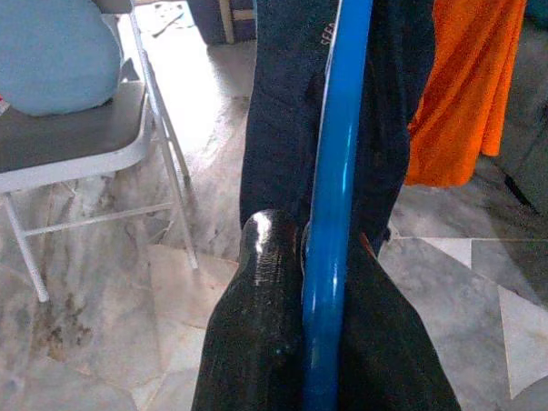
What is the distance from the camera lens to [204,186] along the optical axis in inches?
47.57

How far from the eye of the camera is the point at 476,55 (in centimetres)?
70.7

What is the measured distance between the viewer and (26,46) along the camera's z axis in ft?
2.562

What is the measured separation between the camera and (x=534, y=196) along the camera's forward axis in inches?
40.50

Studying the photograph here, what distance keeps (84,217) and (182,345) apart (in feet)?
1.853

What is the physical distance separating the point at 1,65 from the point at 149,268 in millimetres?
572

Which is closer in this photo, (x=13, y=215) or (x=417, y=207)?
(x=13, y=215)

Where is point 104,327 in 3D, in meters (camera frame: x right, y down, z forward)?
(-0.417, 0.301, 0.897)

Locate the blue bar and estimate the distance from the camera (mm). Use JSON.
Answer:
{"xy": [334, 174], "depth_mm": 67}

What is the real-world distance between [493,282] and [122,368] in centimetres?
91.7

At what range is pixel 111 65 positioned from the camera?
2.738 feet

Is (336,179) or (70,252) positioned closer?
(336,179)

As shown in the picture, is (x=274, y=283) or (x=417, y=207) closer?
(x=274, y=283)

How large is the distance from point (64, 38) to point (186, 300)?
2.151 ft

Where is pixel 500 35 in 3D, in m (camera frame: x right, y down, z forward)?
(0.408, -0.306, 0.663)

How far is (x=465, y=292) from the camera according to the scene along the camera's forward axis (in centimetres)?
90.2

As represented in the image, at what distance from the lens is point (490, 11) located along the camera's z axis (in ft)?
2.150

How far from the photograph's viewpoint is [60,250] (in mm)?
1066
